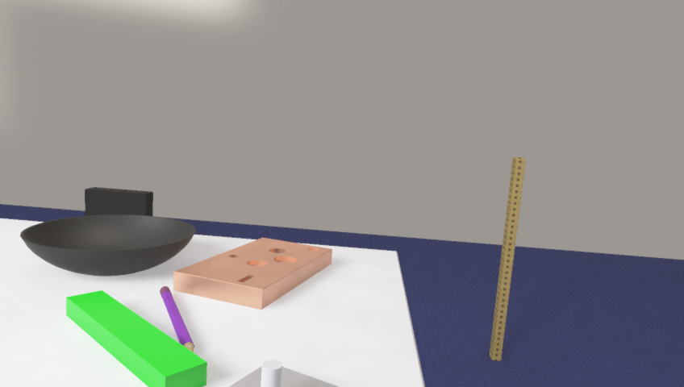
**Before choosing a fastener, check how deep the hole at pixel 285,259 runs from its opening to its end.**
0.004 metres.

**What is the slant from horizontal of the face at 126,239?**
37°.

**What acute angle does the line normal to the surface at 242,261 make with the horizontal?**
90°.

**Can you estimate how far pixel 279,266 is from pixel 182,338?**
0.176 metres.

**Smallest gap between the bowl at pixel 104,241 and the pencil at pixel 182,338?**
0.044 metres.

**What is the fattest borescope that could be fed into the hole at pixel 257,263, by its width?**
0.024 metres.

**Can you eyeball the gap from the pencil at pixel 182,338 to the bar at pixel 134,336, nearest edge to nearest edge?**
0.008 metres.

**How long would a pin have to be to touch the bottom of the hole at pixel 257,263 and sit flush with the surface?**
0.005 metres.

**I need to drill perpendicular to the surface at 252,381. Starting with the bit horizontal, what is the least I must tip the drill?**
90°.

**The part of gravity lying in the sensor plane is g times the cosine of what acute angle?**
8°.

